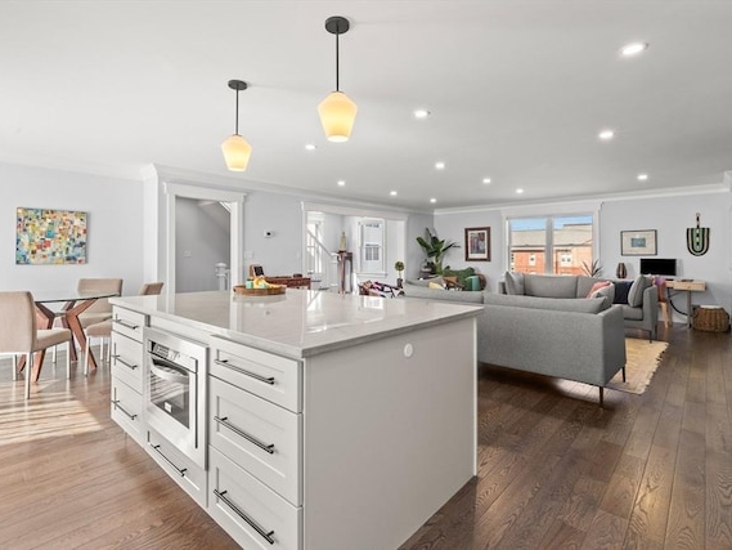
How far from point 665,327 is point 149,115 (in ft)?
25.2

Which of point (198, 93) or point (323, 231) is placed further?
point (323, 231)

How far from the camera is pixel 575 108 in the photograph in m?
3.27

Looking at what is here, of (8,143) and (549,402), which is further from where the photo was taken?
(8,143)

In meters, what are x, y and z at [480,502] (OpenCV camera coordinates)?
(0.55, 1.09, 1.89)

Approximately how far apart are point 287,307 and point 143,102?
2.18 m

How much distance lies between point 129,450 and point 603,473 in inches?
108

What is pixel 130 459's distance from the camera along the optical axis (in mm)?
2259

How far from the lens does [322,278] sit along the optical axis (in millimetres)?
10380

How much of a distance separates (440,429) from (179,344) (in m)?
1.27

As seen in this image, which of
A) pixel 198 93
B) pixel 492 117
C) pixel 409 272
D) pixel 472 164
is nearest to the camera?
pixel 198 93

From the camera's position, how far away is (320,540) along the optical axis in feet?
4.28

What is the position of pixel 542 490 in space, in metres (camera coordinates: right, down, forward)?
(0.88, 1.07, 1.98)

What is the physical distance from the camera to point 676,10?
1987 mm

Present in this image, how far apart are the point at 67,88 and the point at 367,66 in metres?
2.17

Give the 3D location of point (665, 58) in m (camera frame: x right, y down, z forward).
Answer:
(1.85, -1.33, 2.47)

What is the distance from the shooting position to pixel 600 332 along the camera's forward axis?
3080 millimetres

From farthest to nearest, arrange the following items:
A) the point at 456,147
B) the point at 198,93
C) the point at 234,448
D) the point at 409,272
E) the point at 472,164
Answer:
the point at 409,272
the point at 472,164
the point at 456,147
the point at 198,93
the point at 234,448

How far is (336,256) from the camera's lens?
34.9ft

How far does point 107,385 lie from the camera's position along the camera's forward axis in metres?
3.50

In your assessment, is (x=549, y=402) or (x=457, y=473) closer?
(x=457, y=473)

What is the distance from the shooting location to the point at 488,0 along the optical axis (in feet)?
6.18

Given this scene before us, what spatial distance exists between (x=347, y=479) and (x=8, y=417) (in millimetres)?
2900
